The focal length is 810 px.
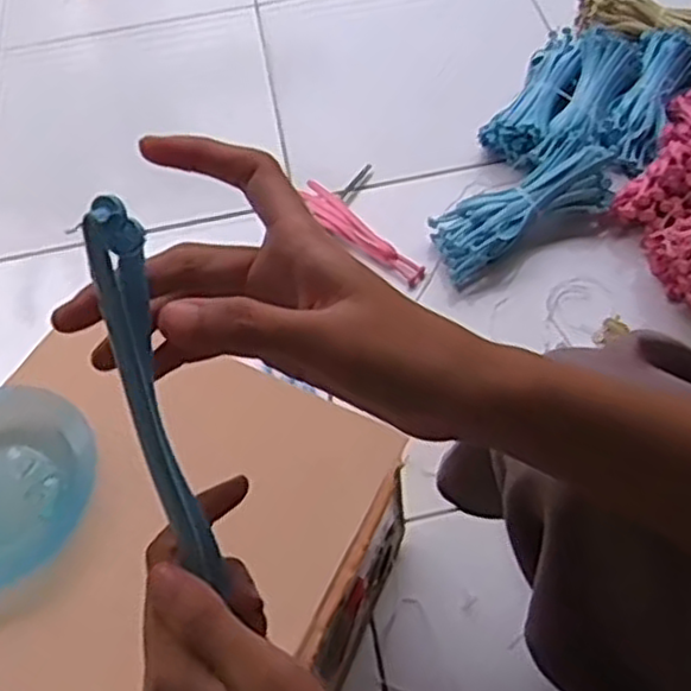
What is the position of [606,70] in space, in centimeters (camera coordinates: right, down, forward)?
(30.8, -32.4, 91.5)

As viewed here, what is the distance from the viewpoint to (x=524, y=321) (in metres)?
0.838

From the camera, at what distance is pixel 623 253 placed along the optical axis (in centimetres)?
90.3

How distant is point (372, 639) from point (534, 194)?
1.520 ft

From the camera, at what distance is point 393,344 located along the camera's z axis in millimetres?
258

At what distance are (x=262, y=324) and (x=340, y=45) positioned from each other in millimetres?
1065

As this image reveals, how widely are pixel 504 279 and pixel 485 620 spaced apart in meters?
0.346

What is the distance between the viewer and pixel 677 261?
30.48 inches

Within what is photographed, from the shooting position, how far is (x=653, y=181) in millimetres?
828

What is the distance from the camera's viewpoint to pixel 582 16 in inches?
39.88

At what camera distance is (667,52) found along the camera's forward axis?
90.7 cm

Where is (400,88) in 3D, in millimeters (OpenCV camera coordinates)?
(89, -412, 1252)

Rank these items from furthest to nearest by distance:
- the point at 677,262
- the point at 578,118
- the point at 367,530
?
the point at 578,118 → the point at 677,262 → the point at 367,530

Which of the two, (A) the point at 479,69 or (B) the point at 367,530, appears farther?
(A) the point at 479,69

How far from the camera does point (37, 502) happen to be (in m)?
0.537

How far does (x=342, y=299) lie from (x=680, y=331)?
2.288ft

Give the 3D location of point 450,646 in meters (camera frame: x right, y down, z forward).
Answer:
(0.088, 0.247, 0.708)

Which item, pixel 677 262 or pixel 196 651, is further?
pixel 677 262

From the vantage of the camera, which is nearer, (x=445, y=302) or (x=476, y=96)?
(x=445, y=302)

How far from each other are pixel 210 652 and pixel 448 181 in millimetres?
747

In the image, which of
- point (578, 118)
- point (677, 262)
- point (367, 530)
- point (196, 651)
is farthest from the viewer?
point (578, 118)

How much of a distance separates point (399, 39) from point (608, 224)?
0.494 m

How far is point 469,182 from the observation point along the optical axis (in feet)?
3.119
